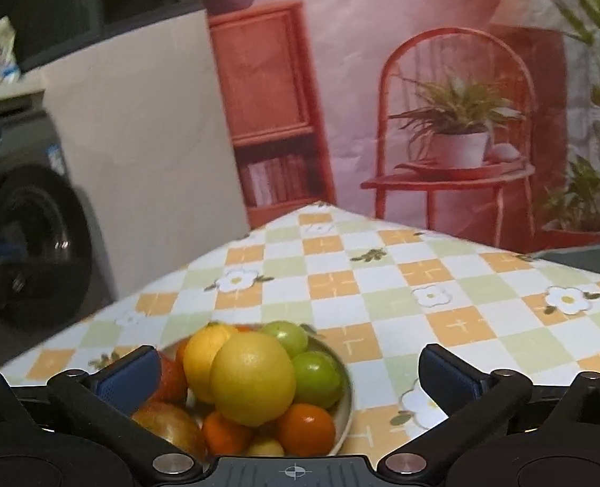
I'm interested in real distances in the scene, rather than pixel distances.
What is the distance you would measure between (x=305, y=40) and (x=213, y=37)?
19.8 cm

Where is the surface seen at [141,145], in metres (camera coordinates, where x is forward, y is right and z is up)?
(1.156, -0.500, 0.313)

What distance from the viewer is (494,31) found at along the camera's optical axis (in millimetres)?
735

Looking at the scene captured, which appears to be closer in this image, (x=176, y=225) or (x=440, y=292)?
(x=440, y=292)

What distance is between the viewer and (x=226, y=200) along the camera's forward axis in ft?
4.003

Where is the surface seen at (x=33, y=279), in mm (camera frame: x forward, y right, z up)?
(145, -117, -15)

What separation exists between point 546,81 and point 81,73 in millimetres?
1343

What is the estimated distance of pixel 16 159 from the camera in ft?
2.920

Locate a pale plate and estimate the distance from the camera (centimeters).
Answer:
(349, 396), 26.3 centimeters

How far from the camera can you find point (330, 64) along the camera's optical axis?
786mm

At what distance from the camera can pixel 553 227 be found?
93.4 cm

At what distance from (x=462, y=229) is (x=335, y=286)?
2.038ft

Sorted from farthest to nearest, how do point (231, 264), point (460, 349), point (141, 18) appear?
point (141, 18) → point (231, 264) → point (460, 349)

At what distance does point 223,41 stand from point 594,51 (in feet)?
3.078

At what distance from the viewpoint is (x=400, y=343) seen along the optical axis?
34.4 cm

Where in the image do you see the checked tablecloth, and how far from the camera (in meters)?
(468, 303), 0.379 meters

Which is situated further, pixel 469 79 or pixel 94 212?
pixel 94 212

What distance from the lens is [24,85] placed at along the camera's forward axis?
95.9 cm

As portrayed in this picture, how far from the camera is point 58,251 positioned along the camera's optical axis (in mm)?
1089

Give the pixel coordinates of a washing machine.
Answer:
[23,235]
